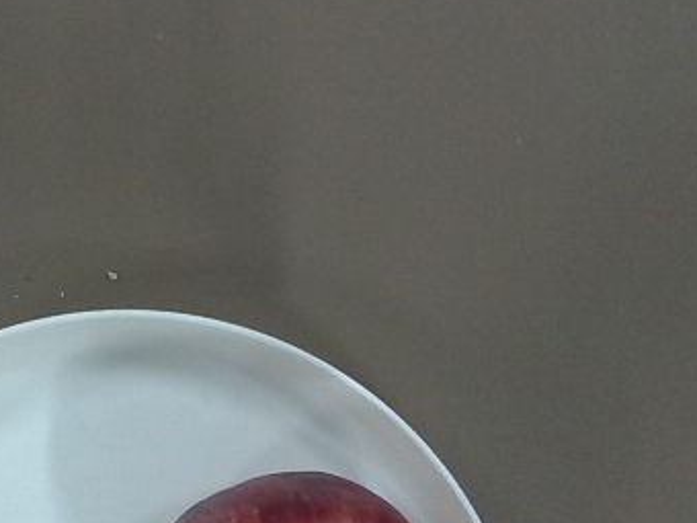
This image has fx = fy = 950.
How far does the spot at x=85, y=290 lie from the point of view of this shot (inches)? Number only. 9.2
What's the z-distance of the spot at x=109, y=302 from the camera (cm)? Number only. 23.4
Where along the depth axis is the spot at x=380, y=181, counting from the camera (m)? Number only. 0.244
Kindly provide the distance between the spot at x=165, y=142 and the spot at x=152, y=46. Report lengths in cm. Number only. 2.5
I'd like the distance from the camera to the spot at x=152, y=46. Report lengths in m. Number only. 0.238
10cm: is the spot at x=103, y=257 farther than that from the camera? yep
